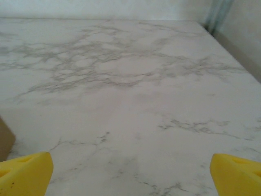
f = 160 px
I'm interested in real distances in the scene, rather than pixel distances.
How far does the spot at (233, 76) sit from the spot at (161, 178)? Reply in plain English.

Close to 23.4 centimetres.

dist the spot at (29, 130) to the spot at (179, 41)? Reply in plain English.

I get 34.1 centimetres.

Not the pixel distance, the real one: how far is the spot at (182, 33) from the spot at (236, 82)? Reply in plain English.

It's about 19.0 centimetres.

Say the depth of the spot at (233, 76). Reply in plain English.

Roughly 28.8 centimetres.

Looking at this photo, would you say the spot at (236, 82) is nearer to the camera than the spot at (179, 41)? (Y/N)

Y

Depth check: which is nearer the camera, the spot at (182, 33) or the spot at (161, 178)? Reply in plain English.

The spot at (161, 178) is closer to the camera.

